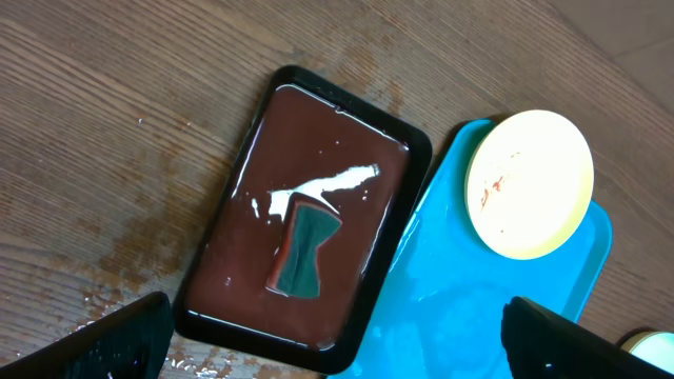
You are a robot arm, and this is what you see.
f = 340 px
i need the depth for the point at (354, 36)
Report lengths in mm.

~381 millimetres

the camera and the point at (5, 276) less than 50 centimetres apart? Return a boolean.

True

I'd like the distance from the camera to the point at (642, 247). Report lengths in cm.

~53.6 centimetres

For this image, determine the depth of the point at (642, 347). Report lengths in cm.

~52.9 centimetres

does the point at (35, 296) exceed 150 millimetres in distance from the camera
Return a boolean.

True

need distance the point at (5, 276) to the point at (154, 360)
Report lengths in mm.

~318 millimetres

